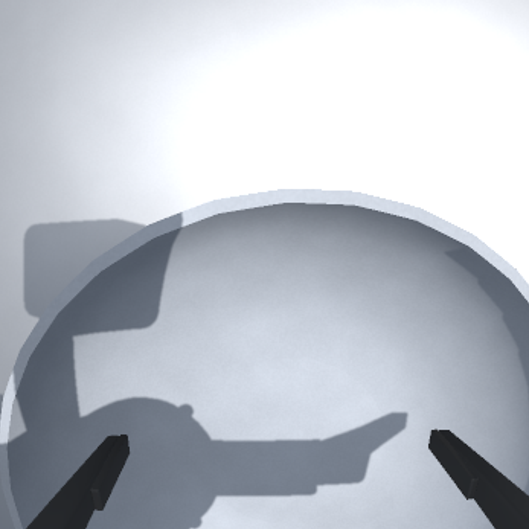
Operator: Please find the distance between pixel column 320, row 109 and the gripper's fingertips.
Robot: approx 4.2 inches
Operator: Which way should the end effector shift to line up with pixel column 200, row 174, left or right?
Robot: Left, no doubt.
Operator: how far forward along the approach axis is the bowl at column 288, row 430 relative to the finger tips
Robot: 0.8 inches in the pointing direction.
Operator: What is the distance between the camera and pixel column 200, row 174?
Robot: 5.2 inches.
